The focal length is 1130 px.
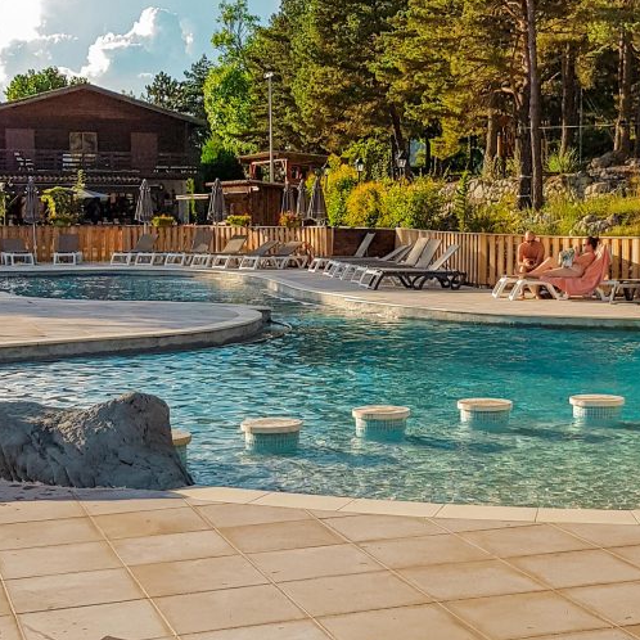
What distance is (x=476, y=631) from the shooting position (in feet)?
12.3

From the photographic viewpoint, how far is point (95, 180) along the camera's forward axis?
46.2m

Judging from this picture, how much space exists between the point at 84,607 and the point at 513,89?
34.2 meters

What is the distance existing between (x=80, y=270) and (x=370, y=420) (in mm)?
18950

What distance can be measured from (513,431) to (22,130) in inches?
1595

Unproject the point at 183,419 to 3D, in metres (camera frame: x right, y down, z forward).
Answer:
(-1.14, 0.83, 9.51)

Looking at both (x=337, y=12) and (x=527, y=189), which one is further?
(x=337, y=12)

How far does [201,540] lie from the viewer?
15.9 ft

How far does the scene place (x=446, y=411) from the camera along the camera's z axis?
9611mm

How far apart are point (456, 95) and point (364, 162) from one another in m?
17.1

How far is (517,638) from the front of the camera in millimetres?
3714

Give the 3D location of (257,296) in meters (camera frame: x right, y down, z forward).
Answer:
(-1.16, -0.45, 21.14)

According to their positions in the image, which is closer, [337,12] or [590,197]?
[590,197]

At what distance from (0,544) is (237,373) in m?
6.76

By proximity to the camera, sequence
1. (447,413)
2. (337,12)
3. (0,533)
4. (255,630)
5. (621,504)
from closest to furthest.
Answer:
(255,630)
(0,533)
(621,504)
(447,413)
(337,12)

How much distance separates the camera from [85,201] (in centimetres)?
4252

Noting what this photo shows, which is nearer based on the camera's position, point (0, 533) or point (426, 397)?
point (0, 533)

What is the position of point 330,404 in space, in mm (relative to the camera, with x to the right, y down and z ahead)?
(101, 750, 10058)

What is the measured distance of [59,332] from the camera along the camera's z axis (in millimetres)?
12990

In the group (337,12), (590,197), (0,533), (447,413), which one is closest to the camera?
(0,533)

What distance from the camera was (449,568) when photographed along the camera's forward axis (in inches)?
175

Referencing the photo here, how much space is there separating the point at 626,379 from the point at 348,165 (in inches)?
1481

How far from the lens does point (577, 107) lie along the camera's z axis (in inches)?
1615
